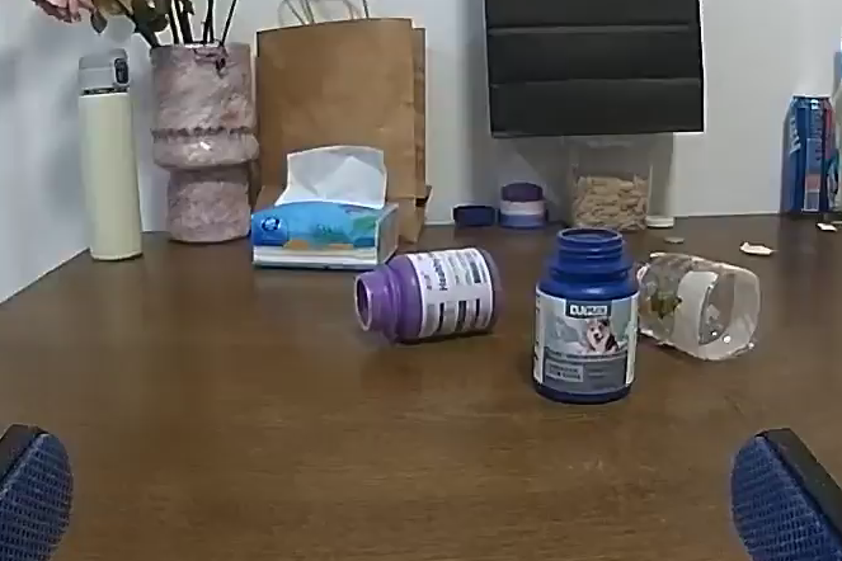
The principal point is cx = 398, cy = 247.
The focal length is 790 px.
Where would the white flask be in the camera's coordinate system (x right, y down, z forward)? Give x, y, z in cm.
(-31.5, -5.1, 82.2)
